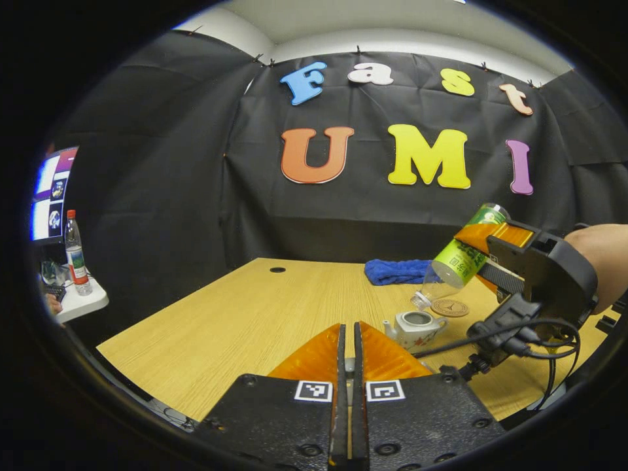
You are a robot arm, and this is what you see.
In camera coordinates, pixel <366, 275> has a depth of 61 centimetres.
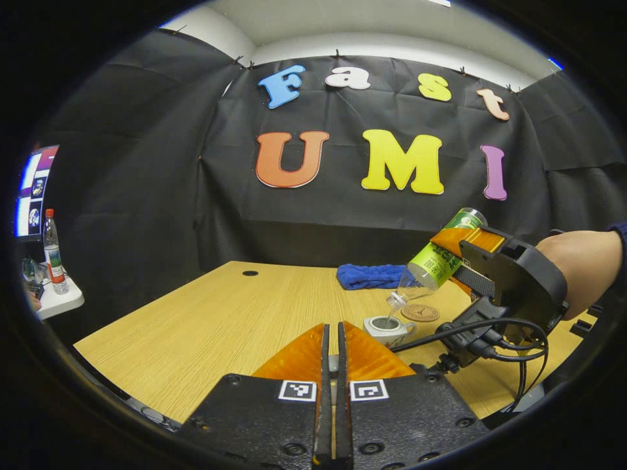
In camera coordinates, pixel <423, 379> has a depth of 6 centimetres.
